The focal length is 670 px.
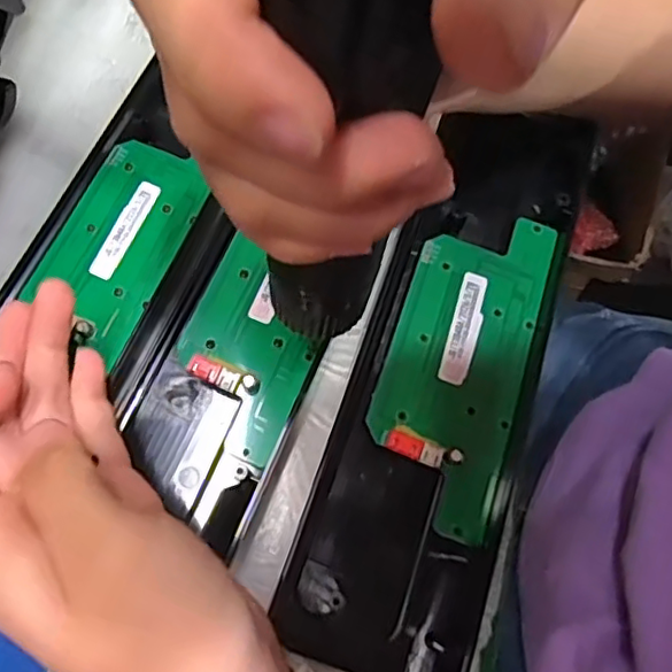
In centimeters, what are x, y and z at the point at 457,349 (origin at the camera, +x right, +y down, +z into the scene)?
(4.9, 0.4, 28.4)

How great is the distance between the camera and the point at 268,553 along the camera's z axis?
26.3 cm

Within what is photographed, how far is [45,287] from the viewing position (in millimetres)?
227

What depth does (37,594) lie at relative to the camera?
6.53 inches

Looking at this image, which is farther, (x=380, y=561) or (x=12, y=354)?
(x=380, y=561)

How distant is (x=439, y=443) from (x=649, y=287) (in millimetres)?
940

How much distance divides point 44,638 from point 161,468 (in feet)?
0.353

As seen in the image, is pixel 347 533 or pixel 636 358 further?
pixel 636 358

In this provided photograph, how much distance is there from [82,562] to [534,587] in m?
0.316

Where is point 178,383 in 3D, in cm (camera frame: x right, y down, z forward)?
(-6.6, 1.9, 27.7)

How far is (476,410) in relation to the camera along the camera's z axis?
0.277m

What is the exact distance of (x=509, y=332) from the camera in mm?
289

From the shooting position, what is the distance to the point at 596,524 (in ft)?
1.267

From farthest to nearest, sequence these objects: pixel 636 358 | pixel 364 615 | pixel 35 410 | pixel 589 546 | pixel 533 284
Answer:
pixel 636 358
pixel 589 546
pixel 533 284
pixel 364 615
pixel 35 410

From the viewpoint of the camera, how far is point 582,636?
0.376 meters

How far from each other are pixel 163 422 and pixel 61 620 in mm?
114

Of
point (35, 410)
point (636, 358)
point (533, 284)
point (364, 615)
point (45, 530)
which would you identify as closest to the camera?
point (45, 530)

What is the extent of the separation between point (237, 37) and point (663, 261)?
114.6cm

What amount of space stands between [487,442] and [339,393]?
60mm

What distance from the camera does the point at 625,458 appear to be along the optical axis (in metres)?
0.389

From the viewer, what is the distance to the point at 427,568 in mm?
264

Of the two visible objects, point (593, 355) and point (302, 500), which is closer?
point (302, 500)

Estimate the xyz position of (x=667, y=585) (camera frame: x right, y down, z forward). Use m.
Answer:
(0.133, 0.099, 0.303)
